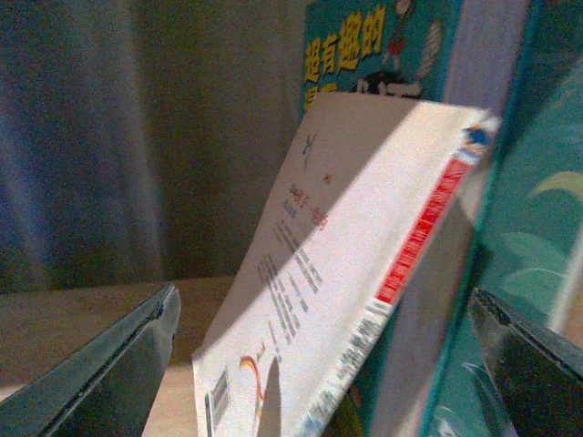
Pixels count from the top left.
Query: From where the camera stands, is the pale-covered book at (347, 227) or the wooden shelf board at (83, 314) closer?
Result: Going with the pale-covered book.
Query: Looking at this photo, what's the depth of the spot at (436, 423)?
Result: Looks like 19.2cm.
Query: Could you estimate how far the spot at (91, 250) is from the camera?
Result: It's about 43.8cm away.
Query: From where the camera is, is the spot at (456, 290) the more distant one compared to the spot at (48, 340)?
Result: Nope.
